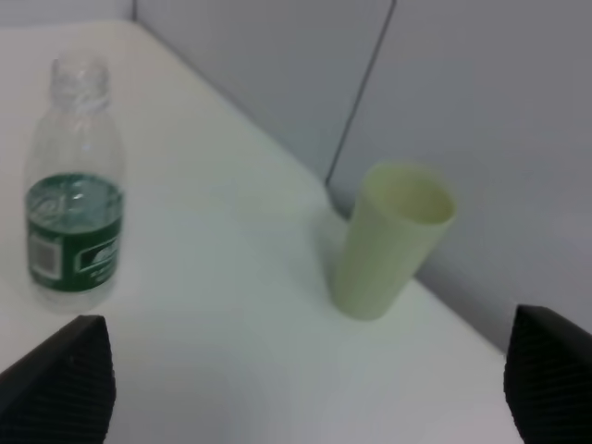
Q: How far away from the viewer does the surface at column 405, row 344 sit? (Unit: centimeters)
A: ~46.6 cm
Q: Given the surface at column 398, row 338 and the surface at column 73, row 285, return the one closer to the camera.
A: the surface at column 73, row 285
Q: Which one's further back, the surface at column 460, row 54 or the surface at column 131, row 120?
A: the surface at column 131, row 120
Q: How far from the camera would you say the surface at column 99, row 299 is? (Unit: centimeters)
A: ~41.0 cm
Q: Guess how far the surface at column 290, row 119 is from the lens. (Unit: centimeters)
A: ~63.0 cm
